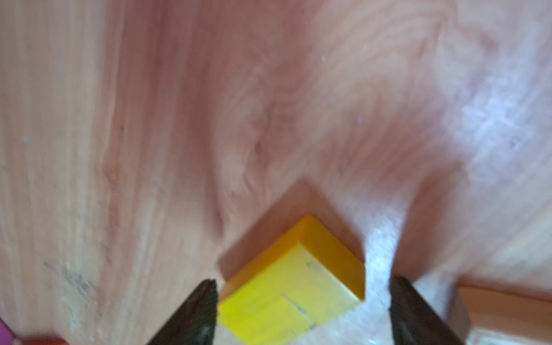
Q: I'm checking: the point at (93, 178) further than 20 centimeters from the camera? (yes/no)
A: no
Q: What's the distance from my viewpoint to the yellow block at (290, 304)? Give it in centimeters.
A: It's roughly 10.0 centimeters from the lens.
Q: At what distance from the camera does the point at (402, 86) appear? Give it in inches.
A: 2.6 inches from the camera.
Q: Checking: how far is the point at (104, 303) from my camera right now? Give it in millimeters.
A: 177 millimeters.
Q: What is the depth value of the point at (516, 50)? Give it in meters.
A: Estimated at 0.054 meters.
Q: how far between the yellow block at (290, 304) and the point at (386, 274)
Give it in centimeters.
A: Around 3.6 centimeters, point to point.
